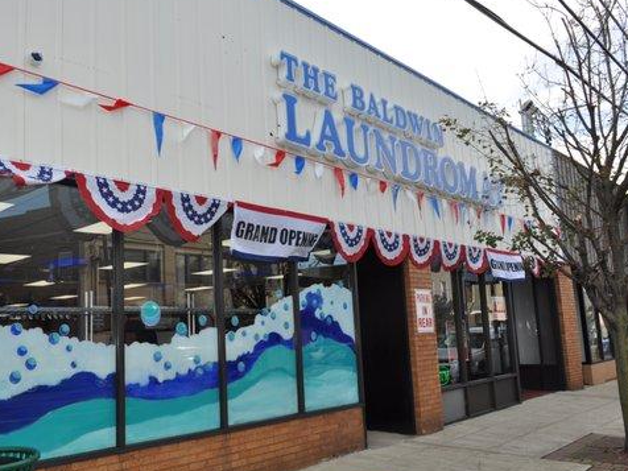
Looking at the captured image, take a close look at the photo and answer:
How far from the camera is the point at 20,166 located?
16.8ft

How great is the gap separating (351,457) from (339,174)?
362 cm

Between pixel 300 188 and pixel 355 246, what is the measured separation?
3.74 ft

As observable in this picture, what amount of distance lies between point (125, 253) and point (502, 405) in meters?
8.41

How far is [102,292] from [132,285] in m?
0.32

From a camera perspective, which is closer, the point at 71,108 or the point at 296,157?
the point at 71,108

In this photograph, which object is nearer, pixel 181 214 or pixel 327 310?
pixel 181 214

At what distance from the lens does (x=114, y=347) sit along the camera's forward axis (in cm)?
588

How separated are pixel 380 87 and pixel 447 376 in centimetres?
477

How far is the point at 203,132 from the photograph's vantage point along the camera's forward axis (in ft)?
22.8

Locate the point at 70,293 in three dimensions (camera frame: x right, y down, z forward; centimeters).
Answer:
(-213, 51, 564)

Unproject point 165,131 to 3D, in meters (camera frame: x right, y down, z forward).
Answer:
(-1.48, -1.04, 6.52)

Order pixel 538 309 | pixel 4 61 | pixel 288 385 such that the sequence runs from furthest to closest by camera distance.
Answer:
pixel 538 309 → pixel 288 385 → pixel 4 61

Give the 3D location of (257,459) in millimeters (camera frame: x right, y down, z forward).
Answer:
(-603, 2413, 7019)

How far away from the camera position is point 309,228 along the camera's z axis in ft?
26.3

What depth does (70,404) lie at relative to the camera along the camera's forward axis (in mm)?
5454

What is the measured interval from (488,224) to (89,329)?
8.81 metres

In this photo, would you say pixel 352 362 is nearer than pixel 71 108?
No

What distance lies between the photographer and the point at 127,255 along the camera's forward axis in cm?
619

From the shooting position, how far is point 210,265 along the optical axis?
7055 mm

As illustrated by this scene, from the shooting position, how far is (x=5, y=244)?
523cm

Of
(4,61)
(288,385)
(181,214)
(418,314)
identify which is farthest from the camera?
(418,314)

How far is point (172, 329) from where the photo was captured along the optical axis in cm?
644
